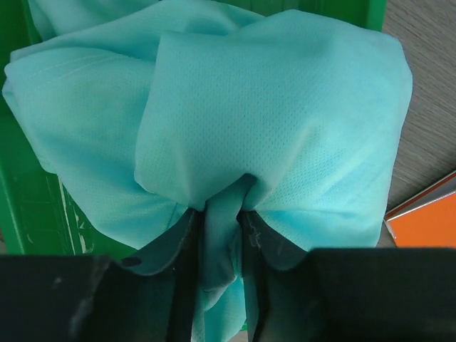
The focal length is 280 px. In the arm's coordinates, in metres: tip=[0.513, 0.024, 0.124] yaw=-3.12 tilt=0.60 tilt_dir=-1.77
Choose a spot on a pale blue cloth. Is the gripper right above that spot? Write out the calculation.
Pale blue cloth: at (167, 108)
Going straight down, the gripper lands at: (222, 206)
Gap right in the image ≈ -0.025 m
Gap up in the image ≈ 0.053 m
Image right, in the arm's axes = (cos(yaw), sin(yaw)) = (cos(-3.12), sin(-3.12)) = (-1.000, -0.022)
Image up, in the arm's axes = (-sin(yaw), cos(yaw)) = (0.022, -1.000)
Move = gap right × image right + gap up × image up = -0.025 × (-1.000, -0.022) + 0.053 × (0.022, -1.000) = (0.026, -0.052) m
Goal = tip + move = (0.513, 0.024) + (0.026, -0.052) = (0.539, -0.028) m
Length of the move = √(0.026² + (-0.052)²) = 0.058 m
Lined up (within 0.02 m)? 0.058 ≥ 0.02, so no
